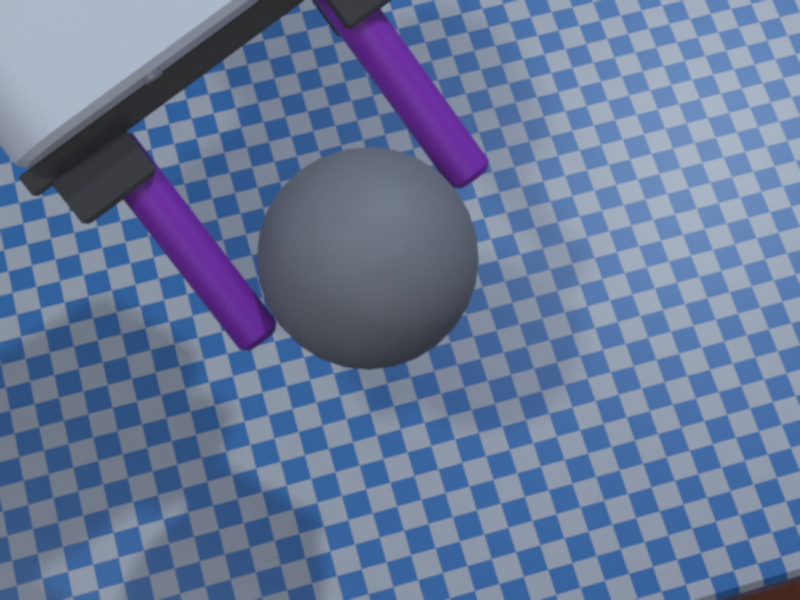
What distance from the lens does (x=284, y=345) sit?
46.2 cm

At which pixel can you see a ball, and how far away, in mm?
(367, 258), 319 mm

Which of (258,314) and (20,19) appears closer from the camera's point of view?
(20,19)

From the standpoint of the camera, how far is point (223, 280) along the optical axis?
33.5 cm

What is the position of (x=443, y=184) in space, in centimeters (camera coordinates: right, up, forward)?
(1.1, 2.9, 33.7)

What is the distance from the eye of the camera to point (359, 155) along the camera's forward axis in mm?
334

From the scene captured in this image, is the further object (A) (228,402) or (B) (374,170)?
(A) (228,402)

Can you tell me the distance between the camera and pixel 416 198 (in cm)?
32.6

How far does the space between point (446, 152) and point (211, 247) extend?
0.064 m

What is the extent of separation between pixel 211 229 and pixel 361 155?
0.153m

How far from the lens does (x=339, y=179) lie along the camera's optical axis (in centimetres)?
32.7

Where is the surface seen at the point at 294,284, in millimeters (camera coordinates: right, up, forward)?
(-25, 4, 326)

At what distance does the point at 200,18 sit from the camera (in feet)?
1.014

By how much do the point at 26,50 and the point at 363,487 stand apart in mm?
198

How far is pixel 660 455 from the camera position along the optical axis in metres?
0.451

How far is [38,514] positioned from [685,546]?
0.210 meters

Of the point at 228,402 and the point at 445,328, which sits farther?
the point at 228,402

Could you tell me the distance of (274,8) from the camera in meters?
0.334
